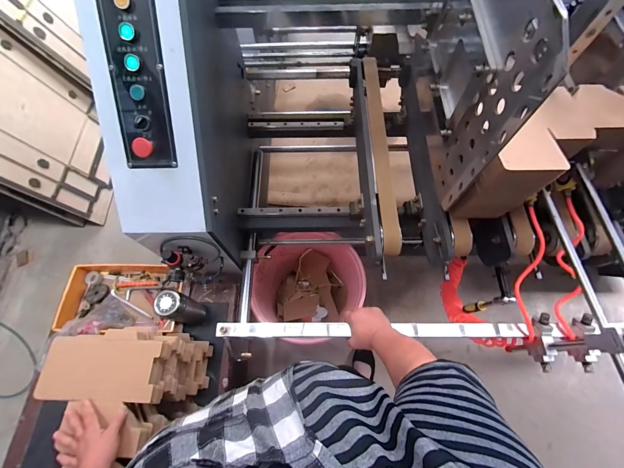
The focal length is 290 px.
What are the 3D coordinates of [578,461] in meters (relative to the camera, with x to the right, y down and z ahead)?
(0.909, 0.777, 0.988)

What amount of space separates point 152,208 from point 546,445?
60.75 inches

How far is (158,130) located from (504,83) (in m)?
0.684

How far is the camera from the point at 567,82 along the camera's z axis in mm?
755

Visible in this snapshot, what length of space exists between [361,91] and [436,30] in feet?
0.809

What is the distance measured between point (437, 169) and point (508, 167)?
23.9 centimetres

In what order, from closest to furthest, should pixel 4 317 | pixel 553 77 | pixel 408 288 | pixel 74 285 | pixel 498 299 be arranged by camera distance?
pixel 553 77 → pixel 498 299 → pixel 74 285 → pixel 408 288 → pixel 4 317

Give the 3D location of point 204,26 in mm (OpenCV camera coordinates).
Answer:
(-245, -475, 663)

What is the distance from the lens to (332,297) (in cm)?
128.9

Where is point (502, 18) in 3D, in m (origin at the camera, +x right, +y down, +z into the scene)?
(0.313, -0.354, 0.475)

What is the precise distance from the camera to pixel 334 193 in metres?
1.669

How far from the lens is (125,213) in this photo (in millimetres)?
736

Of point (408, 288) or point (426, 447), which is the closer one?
point (426, 447)

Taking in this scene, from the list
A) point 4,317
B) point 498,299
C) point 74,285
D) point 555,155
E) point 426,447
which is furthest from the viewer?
point 4,317

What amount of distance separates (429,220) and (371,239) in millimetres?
200

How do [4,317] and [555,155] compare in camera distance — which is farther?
[4,317]

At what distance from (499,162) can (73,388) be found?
953 mm

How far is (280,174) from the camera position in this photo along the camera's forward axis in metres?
1.726

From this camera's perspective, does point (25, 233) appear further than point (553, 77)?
Yes

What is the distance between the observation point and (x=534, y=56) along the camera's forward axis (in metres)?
0.411

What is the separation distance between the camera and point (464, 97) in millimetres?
590

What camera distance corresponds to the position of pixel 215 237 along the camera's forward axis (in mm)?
765

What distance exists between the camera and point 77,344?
654 millimetres
